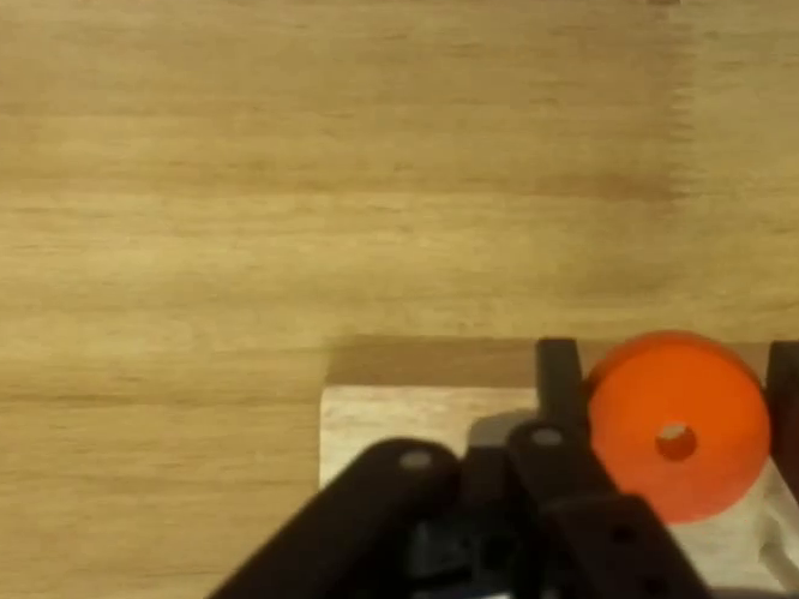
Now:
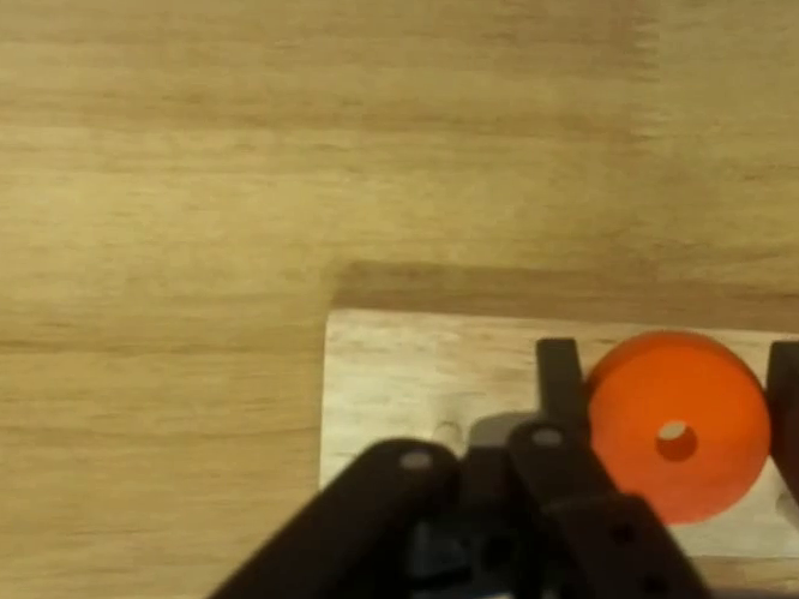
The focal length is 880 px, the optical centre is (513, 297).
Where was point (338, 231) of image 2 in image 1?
[392, 287]
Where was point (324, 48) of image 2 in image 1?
[378, 116]
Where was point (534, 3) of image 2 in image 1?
[576, 69]
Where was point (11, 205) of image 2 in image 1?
[86, 268]
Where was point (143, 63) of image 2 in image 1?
[209, 133]
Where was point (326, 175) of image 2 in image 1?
[381, 235]
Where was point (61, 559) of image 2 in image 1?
out of view
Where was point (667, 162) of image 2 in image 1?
[703, 217]
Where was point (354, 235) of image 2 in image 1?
[407, 291]
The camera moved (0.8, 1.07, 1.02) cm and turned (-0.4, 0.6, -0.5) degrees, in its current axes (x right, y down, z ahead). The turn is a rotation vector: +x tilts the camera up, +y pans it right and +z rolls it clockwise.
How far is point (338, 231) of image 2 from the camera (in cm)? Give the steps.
In image 1: (392, 287)
Lens distortion: small
With the camera's turn undone = (392, 287) rotated by (0.4, -0.6, 0.5) degrees = (383, 280)
Parallax in y = 280 − 231 = 49 px
Pixels from centre = 280 − 297 = -17 px
Depth = (focal length × move down − pixels from centre × move ahead) / parallax = (880 × 1.07 − (-17) × 1.02) / 49 = (941.6 − (-17.34)) / 49 = 958.94 / 49 = 19.6 cm
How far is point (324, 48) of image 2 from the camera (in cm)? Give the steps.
In image 1: (378, 116)
Lens distortion: small
With the camera's turn undone = (378, 116) rotated by (0.4, -0.6, 0.5) degrees = (370, 108)
Parallax in y = 108 − 48 = 60 px
Pixels from centre = 108 − 297 = -189 px
Depth = (focal length × move down − pixels from centre × move ahead) / parallax = (880 × 1.07 − (-189) × 1.02) / 60 = (941.6 − (-192.78)) / 60 = 1134.38 / 60 = 18.9 cm
